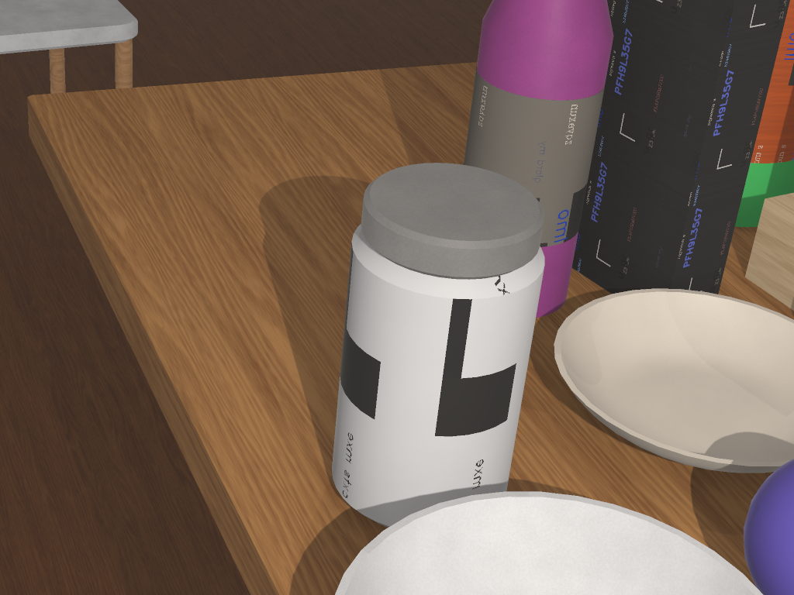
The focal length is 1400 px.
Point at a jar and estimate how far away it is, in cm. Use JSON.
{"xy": [436, 338], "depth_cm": 48.4}
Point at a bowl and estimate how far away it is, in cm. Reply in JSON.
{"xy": [686, 376], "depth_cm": 64.4}
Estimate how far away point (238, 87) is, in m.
0.897
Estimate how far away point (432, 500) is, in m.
0.521
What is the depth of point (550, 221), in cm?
65.6
